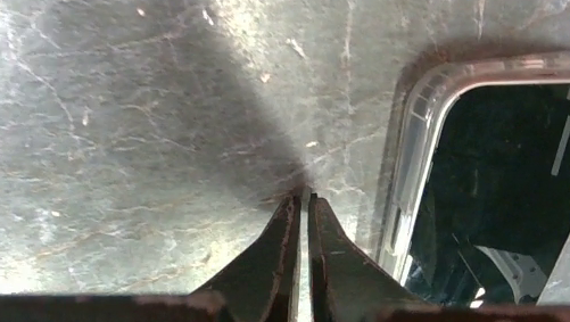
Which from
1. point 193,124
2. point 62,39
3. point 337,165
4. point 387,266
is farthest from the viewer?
point 387,266

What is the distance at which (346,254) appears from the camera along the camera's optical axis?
0.10m

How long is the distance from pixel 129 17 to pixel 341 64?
0.181 feet

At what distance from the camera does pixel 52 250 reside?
0.439 feet

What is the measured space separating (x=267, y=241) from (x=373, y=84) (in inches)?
2.29

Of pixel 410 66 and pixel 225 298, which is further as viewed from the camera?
pixel 410 66

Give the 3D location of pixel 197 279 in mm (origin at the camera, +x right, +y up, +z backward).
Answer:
(-27, -36, -153)

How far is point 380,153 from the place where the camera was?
152 mm

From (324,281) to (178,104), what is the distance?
0.202 feet

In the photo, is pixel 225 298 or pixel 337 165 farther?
pixel 337 165

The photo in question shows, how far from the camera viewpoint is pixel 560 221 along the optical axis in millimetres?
173

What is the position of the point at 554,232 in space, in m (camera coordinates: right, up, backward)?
(0.099, -0.026, -0.175)

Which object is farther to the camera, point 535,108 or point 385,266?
point 385,266

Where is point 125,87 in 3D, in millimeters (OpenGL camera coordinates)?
(-37, 17, -117)

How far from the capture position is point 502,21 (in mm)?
142

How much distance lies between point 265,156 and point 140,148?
0.03m

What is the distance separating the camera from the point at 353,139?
0.481 feet

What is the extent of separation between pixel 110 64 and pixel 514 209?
0.13 metres

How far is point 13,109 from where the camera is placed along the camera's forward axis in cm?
11.2

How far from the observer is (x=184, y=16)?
0.11 meters

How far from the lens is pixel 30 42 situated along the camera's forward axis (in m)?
0.11

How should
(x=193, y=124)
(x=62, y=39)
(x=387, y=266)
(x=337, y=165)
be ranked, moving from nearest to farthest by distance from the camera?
(x=62, y=39) → (x=193, y=124) → (x=337, y=165) → (x=387, y=266)

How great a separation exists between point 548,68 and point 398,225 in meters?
0.07
